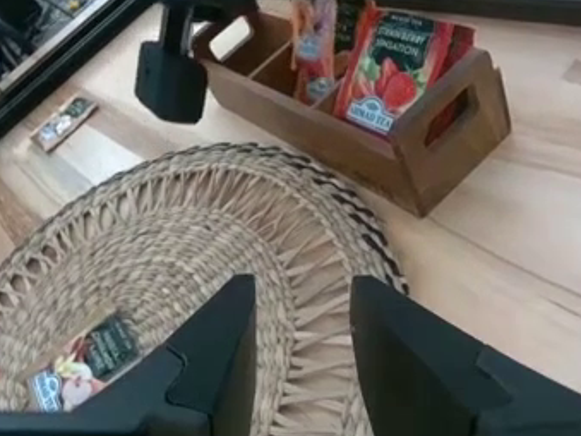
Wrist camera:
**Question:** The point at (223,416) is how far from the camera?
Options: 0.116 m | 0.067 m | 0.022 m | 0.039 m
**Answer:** 0.067 m

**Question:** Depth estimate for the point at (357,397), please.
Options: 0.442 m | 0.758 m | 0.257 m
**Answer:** 0.257 m

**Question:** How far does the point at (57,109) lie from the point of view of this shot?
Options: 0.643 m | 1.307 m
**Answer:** 0.643 m

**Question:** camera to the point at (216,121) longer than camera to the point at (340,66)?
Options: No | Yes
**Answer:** Yes

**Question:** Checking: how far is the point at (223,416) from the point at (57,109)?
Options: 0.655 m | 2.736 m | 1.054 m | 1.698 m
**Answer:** 0.655 m

